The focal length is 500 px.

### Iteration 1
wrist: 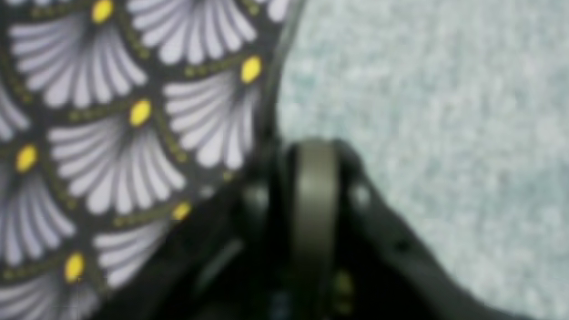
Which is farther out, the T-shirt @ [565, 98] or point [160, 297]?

The T-shirt @ [565, 98]

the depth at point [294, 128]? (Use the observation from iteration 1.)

0.124 metres

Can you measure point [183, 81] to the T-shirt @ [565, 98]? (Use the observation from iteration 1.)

0.099 metres


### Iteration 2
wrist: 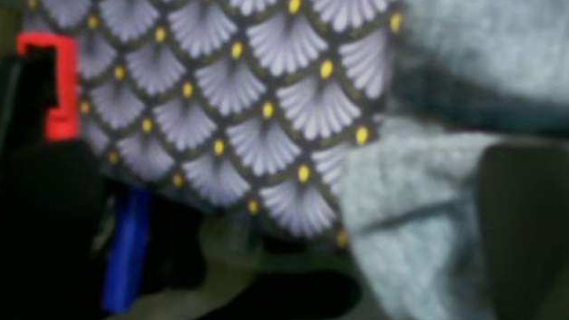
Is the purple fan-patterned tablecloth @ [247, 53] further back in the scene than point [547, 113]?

Yes

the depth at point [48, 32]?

0.243 metres

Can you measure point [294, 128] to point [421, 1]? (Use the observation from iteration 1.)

0.047 metres

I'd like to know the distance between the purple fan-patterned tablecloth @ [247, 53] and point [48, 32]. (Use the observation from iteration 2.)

0.110 metres

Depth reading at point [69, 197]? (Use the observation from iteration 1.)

0.118 metres

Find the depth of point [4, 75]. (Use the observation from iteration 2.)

0.220 metres

